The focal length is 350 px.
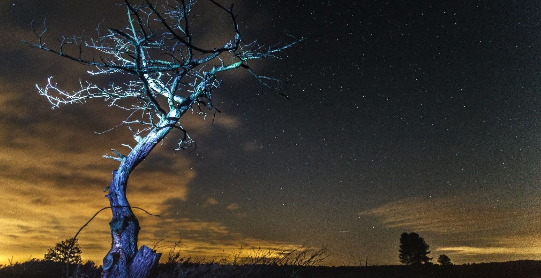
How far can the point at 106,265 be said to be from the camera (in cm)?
747

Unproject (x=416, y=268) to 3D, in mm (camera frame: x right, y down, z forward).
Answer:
(4014, 3551, 9688)

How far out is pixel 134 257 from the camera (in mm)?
7621

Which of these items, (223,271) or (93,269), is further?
(93,269)

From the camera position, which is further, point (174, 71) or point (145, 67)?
point (174, 71)

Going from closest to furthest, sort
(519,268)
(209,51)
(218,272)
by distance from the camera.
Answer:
(209,51), (218,272), (519,268)

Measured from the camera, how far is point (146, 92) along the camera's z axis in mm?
7062

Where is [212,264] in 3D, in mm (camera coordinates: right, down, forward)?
(-1317, 2843, 7992)

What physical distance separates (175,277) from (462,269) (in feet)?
24.0

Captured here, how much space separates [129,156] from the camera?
8.77 metres

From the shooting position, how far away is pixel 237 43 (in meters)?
8.58

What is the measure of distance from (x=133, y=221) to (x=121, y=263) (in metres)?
0.94

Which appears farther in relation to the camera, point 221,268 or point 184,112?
point 184,112

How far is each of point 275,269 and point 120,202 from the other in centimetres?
391

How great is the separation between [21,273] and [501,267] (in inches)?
499

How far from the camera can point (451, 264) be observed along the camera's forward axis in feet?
32.4

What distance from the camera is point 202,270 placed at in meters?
7.32

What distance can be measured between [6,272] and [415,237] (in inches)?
1303

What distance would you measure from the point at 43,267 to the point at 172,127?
6267 mm

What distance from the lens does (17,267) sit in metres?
10.1

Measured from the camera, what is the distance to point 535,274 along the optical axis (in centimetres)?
785

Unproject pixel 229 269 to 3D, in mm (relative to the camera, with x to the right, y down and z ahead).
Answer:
(-860, 2767, 7449)

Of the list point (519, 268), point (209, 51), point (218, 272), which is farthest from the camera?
point (519, 268)
